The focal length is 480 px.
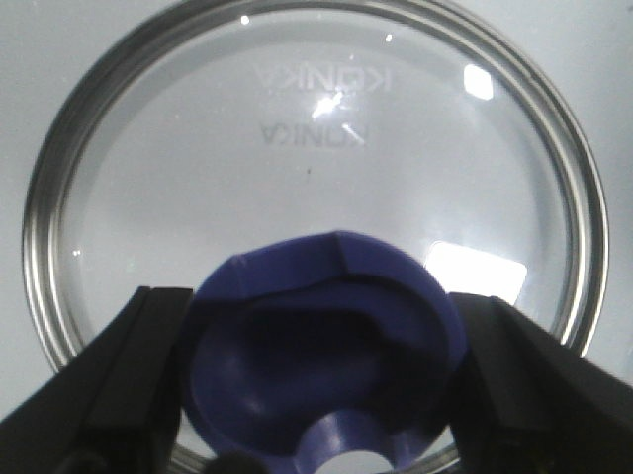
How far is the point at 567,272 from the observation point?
0.156 metres

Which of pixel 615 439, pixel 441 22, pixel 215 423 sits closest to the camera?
pixel 615 439

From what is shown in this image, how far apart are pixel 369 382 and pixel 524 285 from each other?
90 mm

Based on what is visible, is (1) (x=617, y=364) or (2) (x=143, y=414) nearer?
(2) (x=143, y=414)

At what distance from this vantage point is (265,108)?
0.145 meters

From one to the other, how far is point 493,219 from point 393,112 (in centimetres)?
4.7

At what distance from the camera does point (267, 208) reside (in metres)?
0.153

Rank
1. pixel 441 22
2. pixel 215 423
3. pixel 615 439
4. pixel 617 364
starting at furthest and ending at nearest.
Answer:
pixel 617 364, pixel 441 22, pixel 215 423, pixel 615 439

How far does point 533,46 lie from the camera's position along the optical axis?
141mm

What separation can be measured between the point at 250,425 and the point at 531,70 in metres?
0.119

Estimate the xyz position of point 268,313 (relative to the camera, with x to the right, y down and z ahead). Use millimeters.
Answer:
(-9, 18, 88)

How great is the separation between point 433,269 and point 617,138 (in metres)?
0.068

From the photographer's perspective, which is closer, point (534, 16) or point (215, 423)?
point (215, 423)

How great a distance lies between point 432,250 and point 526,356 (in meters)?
0.069

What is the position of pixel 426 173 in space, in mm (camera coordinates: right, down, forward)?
(34, -13, 150)

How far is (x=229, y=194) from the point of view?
0.152 meters

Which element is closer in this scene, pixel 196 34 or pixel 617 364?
pixel 196 34

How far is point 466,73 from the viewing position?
0.143 meters

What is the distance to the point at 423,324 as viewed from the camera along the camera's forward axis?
0.292ft

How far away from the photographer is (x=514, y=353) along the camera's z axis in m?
0.092

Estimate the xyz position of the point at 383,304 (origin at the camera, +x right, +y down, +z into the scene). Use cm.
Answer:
(1.2, 1.6, 8.8)

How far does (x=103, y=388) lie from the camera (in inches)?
3.06
